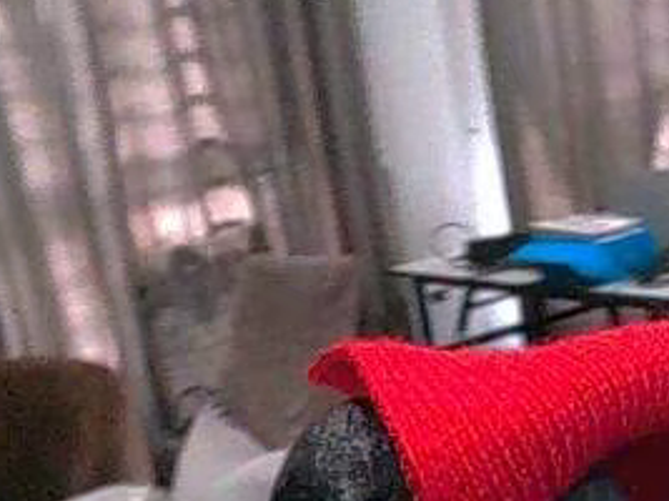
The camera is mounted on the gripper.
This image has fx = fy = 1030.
1. The spot at [301, 477] is how far from the camera?
[a] 44 mm [b] 74 mm [c] 124 mm
b
2. What is the distance between the camera and the spot at [489, 374]?
[a] 50 mm [b] 78 mm [c] 32 mm
b
3. I want to know how far the spot at [344, 469] is from the camera.
[a] 71 mm [b] 48 mm [c] 33 mm
a
4. Find the distance between the spot at [329, 467] and the camera.
[a] 17 mm [b] 35 mm [c] 151 mm [d] 72 mm
d
5. How far does the spot at [585, 434] lie from the point of view of this shot?
[a] 73 mm [b] 35 mm [c] 150 mm [d] 310 mm
a
